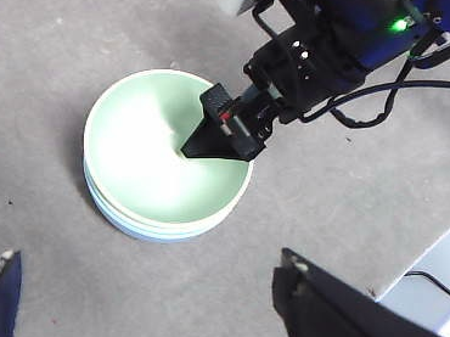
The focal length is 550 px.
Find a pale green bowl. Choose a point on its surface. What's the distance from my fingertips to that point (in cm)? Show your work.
Where the fingertips would meet: pixel (154, 290), depth: about 12.3 cm
Pale green bowl: pixel (145, 117), depth: about 50.5 cm
Ahead = object depth - fingertip depth = 50.5 - 12.3 = 38.2 cm
Right of the fingertips: about -0.5 cm
Down from the fingertips: about -6.7 cm
Straight-line distance = sqrt(ahead^2 + right^2 + down^2) = sqrt(38.2^2 + (-0.5)^2 + (-6.7)^2) = 38.8 cm
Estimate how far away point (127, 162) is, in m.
0.499
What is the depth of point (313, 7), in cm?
36.0
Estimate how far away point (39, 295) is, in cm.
44.5
